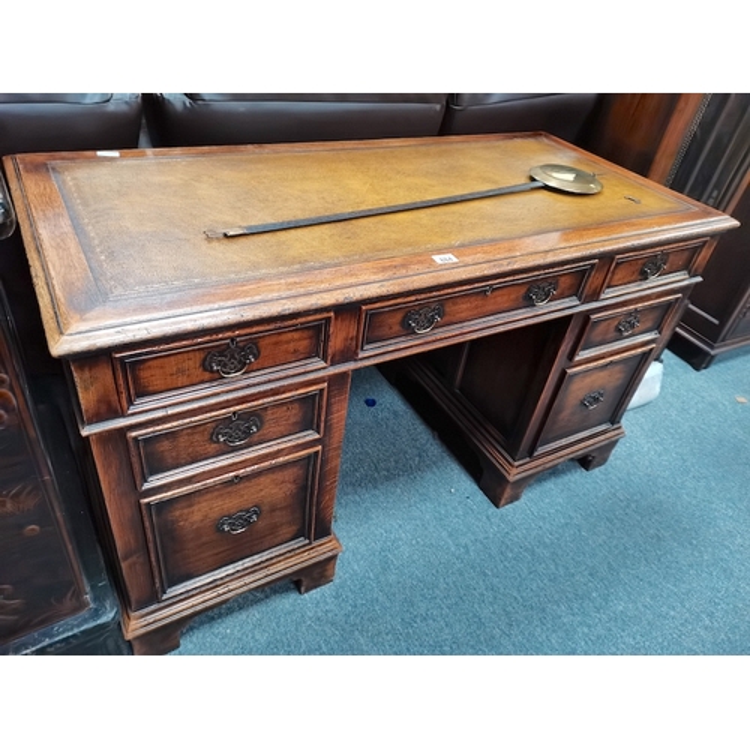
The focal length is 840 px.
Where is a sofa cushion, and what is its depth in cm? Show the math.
Location: (288, 117)
Edge pixels: (147, 120), (441, 114)
Apparent span = sqrt((441 - 147)**2 + (120 - 114)**2) = 294 px
Physical span ~ 66.4 cm
Distance from the camera = focal length * physical span / apparent span = 840 * 66.4 / 294 = 189.7 cm
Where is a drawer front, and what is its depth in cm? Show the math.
Location: (471, 308)
Edge pixels: (363, 332), (585, 281)
Apparent span = sqrt((585 - 363)**2 + (332 - 281)**2) = 228 px
Physical span ~ 43.7 cm
Distance from the camera = focal length * physical span / apparent span = 840 * 43.7 / 228 = 161.0 cm
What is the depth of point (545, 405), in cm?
201.2
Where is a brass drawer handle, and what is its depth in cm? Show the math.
Location: (231, 359)
Edge pixels: (203, 368), (260, 351)
Apparent span = sqrt((260 - 203)**2 + (368 - 351)**2) = 59 px
Physical span ~ 10.0 cm
Distance from the camera = focal length * physical span / apparent span = 840 * 10.0 / 59 = 142.4 cm
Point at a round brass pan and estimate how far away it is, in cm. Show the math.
Location: (566, 179)
Edge pixels: (531, 170), (600, 186)
Apparent span = sqrt((600 - 531)**2 + (186 - 170)**2) = 71 px
Physical span ~ 15.9 cm
Distance from the camera = focal length * physical span / apparent span = 840 * 15.9 / 71 = 188.1 cm
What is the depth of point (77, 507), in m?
1.724
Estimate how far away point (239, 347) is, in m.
1.400
